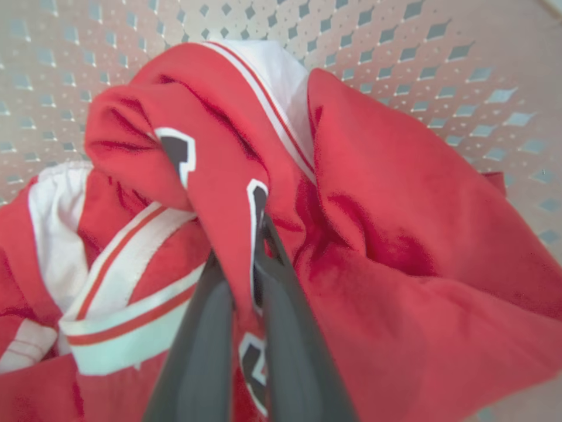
Pixel (x=504, y=182) or pixel (x=499, y=40): which one is farther away from the camera?
Pixel (x=504, y=182)
Give me the range from the camera to pixel (x=511, y=169).
130 mm
What's the range from the camera to pixel (x=414, y=62)?
130 mm
Please report the distance between the lens and pixel (x=13, y=147).
115 mm
Tell me the distance between the camera and pixel (x=427, y=74).
131 mm
Estimate the real-world distance between pixel (x=414, y=62) and pixel (x=511, y=169).
63 mm
What distance separates pixel (x=170, y=24) from the camera?
140 mm
